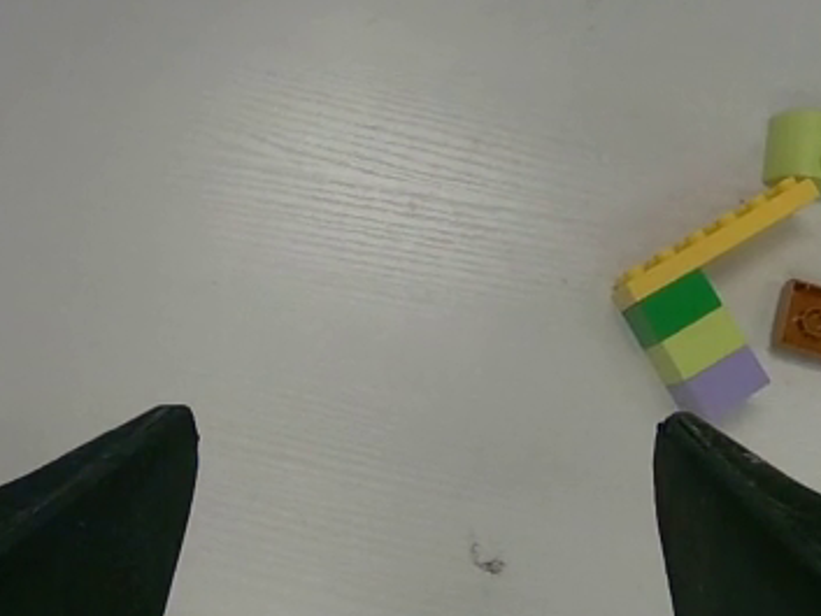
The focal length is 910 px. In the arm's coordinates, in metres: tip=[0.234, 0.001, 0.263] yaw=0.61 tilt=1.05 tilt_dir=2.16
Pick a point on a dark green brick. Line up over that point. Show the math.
Dark green brick: pixel (689, 298)
Going straight down, the gripper lands at: (411, 459)
Gap right in the image ≈ 0.115 m
Gap up in the image ≈ 0.067 m
Image right, in the arm's axes = (cos(yaw), sin(yaw)) = (cos(0.61), sin(0.61)) = (0.820, 0.573)
Image up, in the arm's axes = (-sin(yaw), cos(yaw)) = (-0.573, 0.820)
Move = gap right × image right + gap up × image up = 0.115 × (0.820, 0.573) + 0.067 × (-0.573, 0.820) = (0.056, 0.121) m
Goal = tip + move = (0.234, 0.001) + (0.056, 0.121) = (0.290, 0.122) m
Distance to move = √(0.056² + 0.121²) = 0.133 m
Lined up to begin with (within 0.02 m)? 0.133 ≥ 0.02, so no
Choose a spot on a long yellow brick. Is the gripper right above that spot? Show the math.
Long yellow brick: pixel (794, 194)
Going straight down, the gripper lands at: (411, 459)
Gap right in the image ≈ 0.162 m
Gap up in the image ≈ 0.113 m
Image right, in the arm's axes = (cos(yaw), sin(yaw)) = (cos(0.61), sin(0.61)) = (0.820, 0.573)
Image up, in the arm's axes = (-sin(yaw), cos(yaw)) = (-0.573, 0.820)
Move = gap right × image right + gap up × image up = 0.162 × (0.820, 0.573) + 0.113 × (-0.573, 0.820) = (0.068, 0.185) m
Goal = tip + move = (0.234, 0.001) + (0.068, 0.185) = (0.302, 0.186) m
Distance to move = √(0.068² + 0.185²) = 0.197 m
Lined up (within 0.02 m)? 0.197 ≥ 0.02, so no
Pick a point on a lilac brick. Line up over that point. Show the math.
Lilac brick: pixel (717, 391)
Going straight down, the gripper lands at: (411, 459)
Gap right in the image ≈ 0.126 m
Gap up in the image ≈ 0.028 m
Image right, in the arm's axes = (cos(yaw), sin(yaw)) = (cos(0.61), sin(0.61)) = (0.820, 0.573)
Image up, in the arm's axes = (-sin(yaw), cos(yaw)) = (-0.573, 0.820)
Move = gap right × image right + gap up × image up = 0.126 × (0.820, 0.573) + 0.028 × (-0.573, 0.820) = (0.087, 0.095) m
Goal = tip + move = (0.234, 0.001) + (0.087, 0.095) = (0.321, 0.096) m
Distance to move = √(0.087² + 0.095²) = 0.129 m
Lined up to begin with (within 0.02 m)? 0.129 ≥ 0.02, so no
